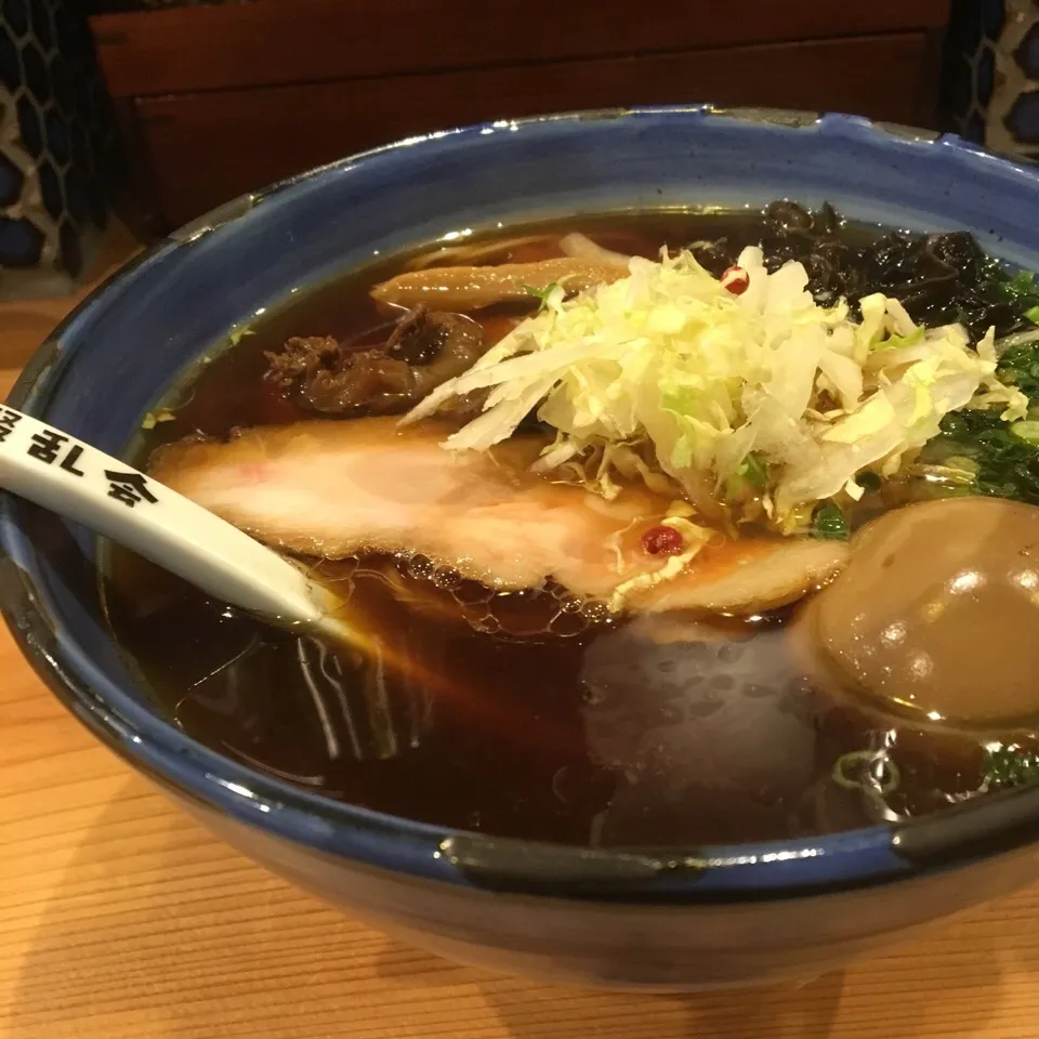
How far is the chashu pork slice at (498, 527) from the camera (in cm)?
24.5
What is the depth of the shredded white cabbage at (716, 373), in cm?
24.0
